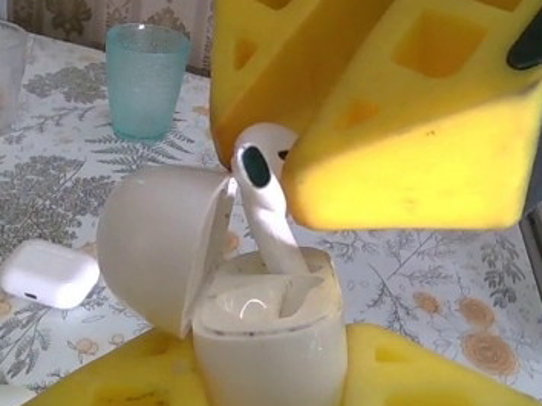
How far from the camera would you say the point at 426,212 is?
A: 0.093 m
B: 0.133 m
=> A
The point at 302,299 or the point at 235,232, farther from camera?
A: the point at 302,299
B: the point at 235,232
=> B
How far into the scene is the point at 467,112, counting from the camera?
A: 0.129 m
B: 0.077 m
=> B
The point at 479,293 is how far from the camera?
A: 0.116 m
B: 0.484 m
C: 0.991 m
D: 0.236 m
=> B
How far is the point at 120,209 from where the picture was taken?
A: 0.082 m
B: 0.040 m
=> A
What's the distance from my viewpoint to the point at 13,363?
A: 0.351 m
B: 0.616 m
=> A
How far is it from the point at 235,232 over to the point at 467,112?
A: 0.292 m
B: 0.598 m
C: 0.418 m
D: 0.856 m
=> C
